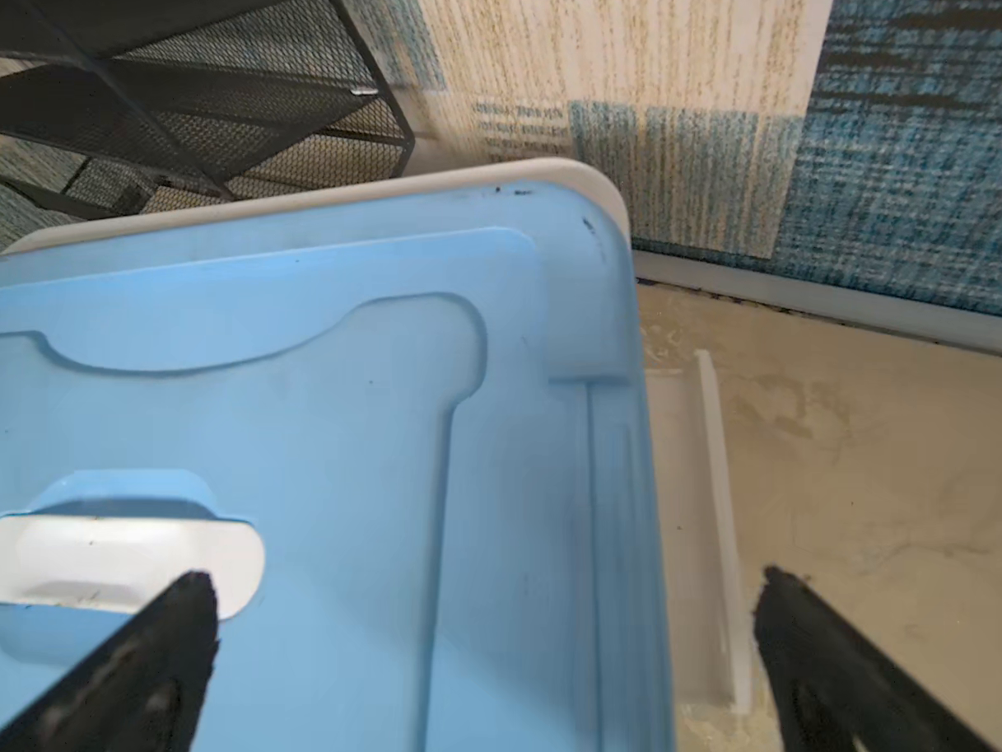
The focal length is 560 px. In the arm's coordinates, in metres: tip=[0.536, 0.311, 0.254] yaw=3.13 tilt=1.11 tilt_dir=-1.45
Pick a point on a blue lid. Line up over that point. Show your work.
Blue lid: pixel (366, 376)
Going straight down, the gripper lands at: (534, 644)
Offset right in the picture ≈ -0.051 m
Offset up in the picture ≈ 0.072 m
Picture right, in the arm's axes = (cos(yaw), sin(yaw)) = (cos(3.13), sin(3.13)) = (-1.000, 0.012)
Picture up, in the arm's axes = (-sin(yaw), cos(yaw)) = (-0.012, -1.000)
Move = offset right × picture right + offset up × picture up = -0.051 × (-1.000, 0.012) + 0.072 × (-0.012, -1.000) = (0.050, -0.073) m
Goal = tip + move = (0.536, 0.311) + (0.050, -0.073) = (0.586, 0.238) m
Distance to move = √(0.050² + (-0.073)²) = 0.088 m
Lined up to begin with (within 0.02 m)? 0.088 ≥ 0.02, so no
